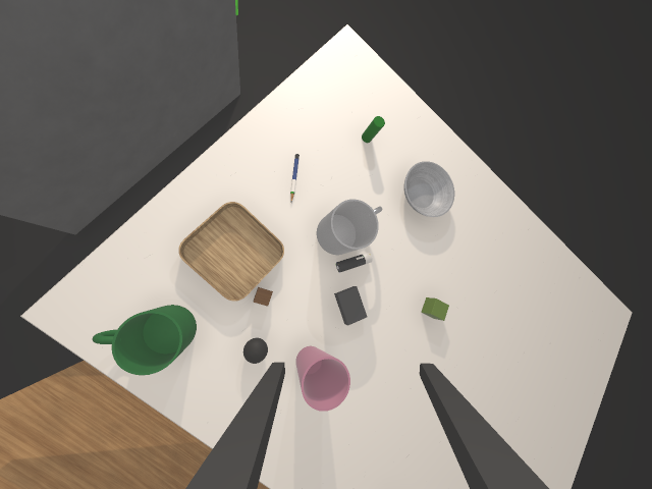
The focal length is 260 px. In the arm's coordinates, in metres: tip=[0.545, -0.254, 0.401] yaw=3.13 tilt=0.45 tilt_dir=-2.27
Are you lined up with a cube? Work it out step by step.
Cube: at (263, 296)
Where the gripper would land: (281, 307)
Offset right in the picture: about -0.033 m
Offset up in the picture: about 0.021 m
Picture right, in the arm's axes = (cos(yaw), sin(yaw)) = (cos(3.13), sin(3.13)) = (-1.000, 0.012)
Picture up, in the arm's axes = (-sin(yaw), cos(yaw)) = (-0.012, -1.000)
Move = offset right * picture right + offset up * picture up = -0.033 * (-1.000, 0.012) + 0.021 * (-0.012, -1.000) = (0.033, -0.021) m
Target = tip + move = (0.545, -0.254) + (0.033, -0.021) = (0.578, -0.275) m
Distance to move = sqrt(0.033^2 + (-0.021)^2) = 0.039 m
Lined up (within 0.02 m)? 0.039 >= 0.02, so no
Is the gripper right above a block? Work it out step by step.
Block: at (350, 305)
Where the gripper would land: (281, 307)
Offset right in the picture: about 0.126 m
Offset up in the picture: about 0.002 m
Picture right, in the arm's axes = (cos(yaw), sin(yaw)) = (cos(3.13), sin(3.13)) = (-1.000, 0.012)
Picture up, in the arm's axes = (-sin(yaw), cos(yaw)) = (-0.012, -1.000)
Move = offset right * picture right + offset up * picture up = 0.126 * (-1.000, 0.012) + 0.002 * (-0.012, -1.000) = (-0.126, 0.000) m
Target = tip + move = (0.545, -0.254) + (-0.126, 0.000) = (0.419, -0.254) m
Distance to move = sqrt((-0.126)^2 + 0.000^2) = 0.126 m
Lined up (within 0.02 m)? 0.126 >= 0.02, so no
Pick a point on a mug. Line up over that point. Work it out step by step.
Mug: at (348, 227)
Where the gripper would land: (281, 307)
Offset right in the picture: about 0.131 m
Offset up in the picture: about 0.154 m
Picture right, in the arm's axes = (cos(yaw), sin(yaw)) = (cos(3.13), sin(3.13)) = (-1.000, 0.012)
Picture up, in the arm's axes = (-sin(yaw), cos(yaw)) = (-0.012, -1.000)
Move = offset right * picture right + offset up * picture up = 0.131 * (-1.000, 0.012) + 0.154 * (-0.012, -1.000) = (-0.133, -0.152) m
Target = tip + move = (0.545, -0.254) + (-0.133, -0.152) = (0.412, -0.406) m
Distance to move = sqrt((-0.133)^2 + (-0.152)^2) = 0.202 m
Lined up before the move (within 0.02 m)? 0.202 >= 0.02, so no
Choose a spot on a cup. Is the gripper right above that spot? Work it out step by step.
Cup: at (322, 378)
Where the gripper would land: (281, 307)
Offset right in the picture: about 0.067 m
Offset up in the picture: about -0.116 m
Picture right, in the arm's axes = (cos(yaw), sin(yaw)) = (cos(3.13), sin(3.13)) = (-1.000, 0.012)
Picture up, in the arm's axes = (-sin(yaw), cos(yaw)) = (-0.012, -1.000)
Move = offset right * picture right + offset up * picture up = 0.067 * (-1.000, 0.012) + (-0.116) * (-0.012, -1.000) = (-0.066, 0.117) m
Target = tip + move = (0.545, -0.254) + (-0.066, 0.117) = (0.479, -0.137) m
Distance to move = sqrt((-0.066)^2 + 0.117^2) = 0.134 m
Lined up (within 0.02 m)? 0.134 >= 0.02, so no
